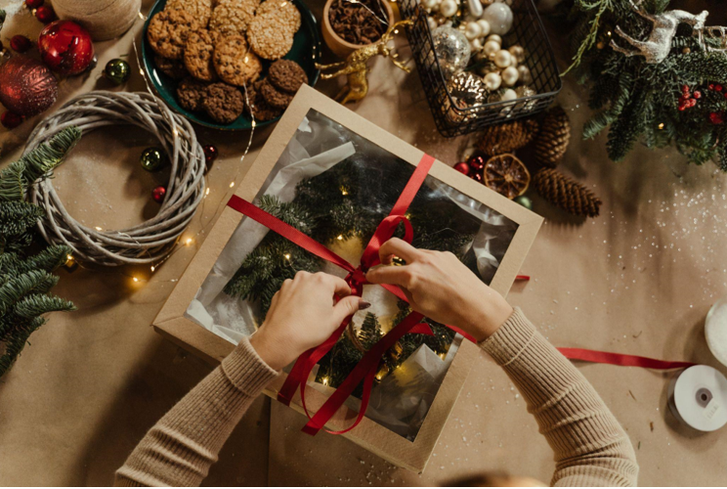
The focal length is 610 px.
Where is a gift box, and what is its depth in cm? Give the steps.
Location: (333, 236)
Edge pixels: (286, 112), (424, 465)
Size in the image = sqrt((424 - 286)^2 + (465 - 112)^2) = 379 px
Physical size: about 42.9 cm
Depth = focal length * physical size / size in the image = 610 * 42.9 / 379 = 69.0 cm
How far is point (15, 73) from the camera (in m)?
0.77
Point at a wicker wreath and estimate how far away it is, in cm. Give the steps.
Location: (176, 189)
Edge pixels: (115, 265), (135, 93)
Size in the image = sqrt((135 - 115)^2 + (265 - 93)^2) = 173 px
Physical size: about 22.1 cm
Depth = focal length * physical size / size in the image = 610 * 22.1 / 173 = 77.9 cm
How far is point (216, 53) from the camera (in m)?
0.80
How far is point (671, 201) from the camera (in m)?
0.93
